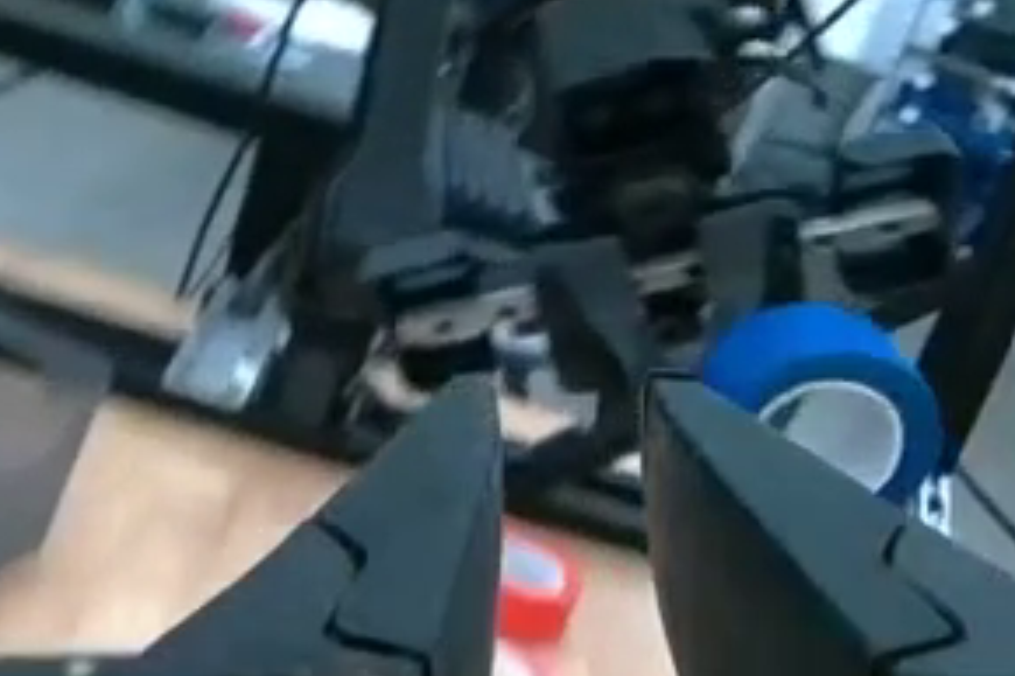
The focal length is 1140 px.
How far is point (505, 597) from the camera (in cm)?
54.9
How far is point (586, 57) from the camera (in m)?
0.331
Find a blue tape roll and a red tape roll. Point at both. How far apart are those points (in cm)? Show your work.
Blue tape roll: at (796, 345), depth ≈ 28.1 cm
Red tape roll: at (540, 586), depth ≈ 56.3 cm
Gap in the image plane ≈ 15.9 cm
Depth gap = 56.3 − 28.1 = 28.2 cm
Distance = √(gap in the image plane² + depth gap²) = √(15.9² + 28.2²) = 32.4 cm
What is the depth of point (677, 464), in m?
0.092
